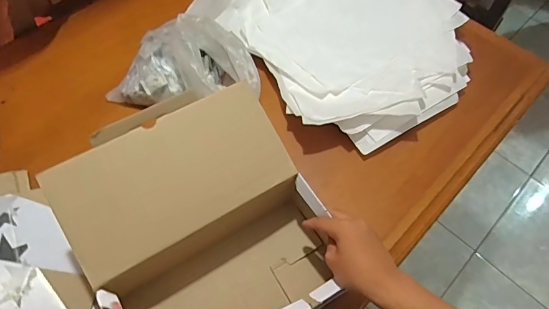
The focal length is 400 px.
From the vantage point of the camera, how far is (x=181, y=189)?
48.1cm

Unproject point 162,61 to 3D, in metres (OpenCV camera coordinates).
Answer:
(-0.187, -0.156, 0.663)

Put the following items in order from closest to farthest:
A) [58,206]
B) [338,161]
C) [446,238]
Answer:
[58,206], [338,161], [446,238]

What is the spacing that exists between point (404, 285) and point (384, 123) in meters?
0.29

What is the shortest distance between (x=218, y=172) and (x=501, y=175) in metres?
1.34

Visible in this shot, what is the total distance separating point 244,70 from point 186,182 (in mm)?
256

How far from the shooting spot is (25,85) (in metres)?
0.72

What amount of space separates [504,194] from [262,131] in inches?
49.52

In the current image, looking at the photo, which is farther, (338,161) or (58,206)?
(338,161)

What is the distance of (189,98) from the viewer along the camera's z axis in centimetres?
51.0

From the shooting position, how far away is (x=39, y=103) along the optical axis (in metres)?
0.72

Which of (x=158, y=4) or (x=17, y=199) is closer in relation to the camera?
(x=17, y=199)

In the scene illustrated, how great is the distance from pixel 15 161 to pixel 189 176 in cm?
36.4

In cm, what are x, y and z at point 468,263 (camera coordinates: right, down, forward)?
(65.5, 36.9, 134.2)

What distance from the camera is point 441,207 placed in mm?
603

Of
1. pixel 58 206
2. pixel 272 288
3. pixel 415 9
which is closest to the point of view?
pixel 58 206

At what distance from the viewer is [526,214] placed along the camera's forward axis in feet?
4.65

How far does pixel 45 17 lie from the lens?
32.32 inches

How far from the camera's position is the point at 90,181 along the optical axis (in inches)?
17.96

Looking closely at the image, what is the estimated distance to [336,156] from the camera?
0.65 m

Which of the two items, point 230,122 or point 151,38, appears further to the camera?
point 151,38

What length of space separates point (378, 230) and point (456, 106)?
280 mm

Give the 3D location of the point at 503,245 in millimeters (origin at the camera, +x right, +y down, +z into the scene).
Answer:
(780, 310, 1353)
